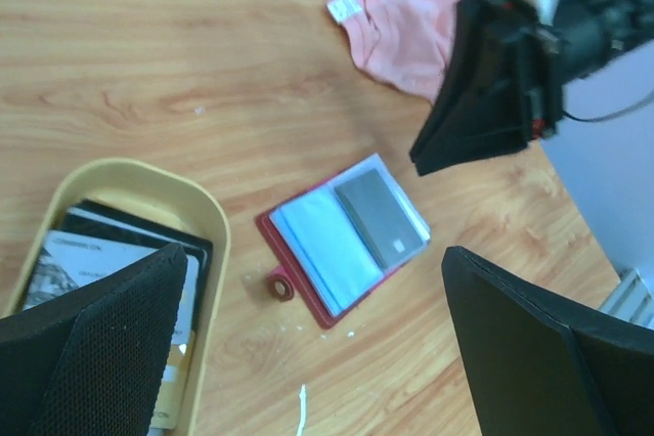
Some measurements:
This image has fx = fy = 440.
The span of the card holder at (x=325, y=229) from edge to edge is 0.099 meters.
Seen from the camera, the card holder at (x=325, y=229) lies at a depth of 0.367 meters.
